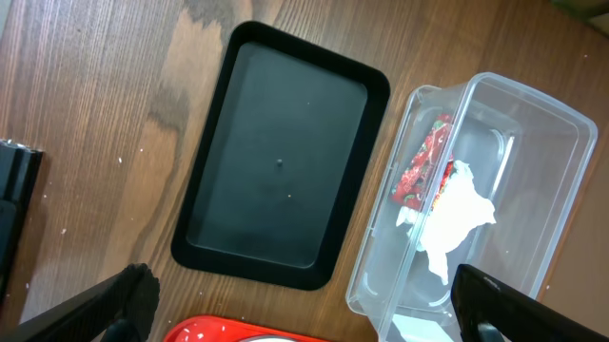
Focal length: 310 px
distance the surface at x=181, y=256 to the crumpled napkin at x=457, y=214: 356 millimetres
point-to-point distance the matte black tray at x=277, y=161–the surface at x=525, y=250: 336 millimetres
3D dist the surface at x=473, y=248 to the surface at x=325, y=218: 239 millimetres
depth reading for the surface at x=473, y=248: 460 millimetres
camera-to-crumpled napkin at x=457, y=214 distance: 413 millimetres
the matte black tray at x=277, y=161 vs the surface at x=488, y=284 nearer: The surface at x=488, y=284
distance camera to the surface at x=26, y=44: 304 millimetres
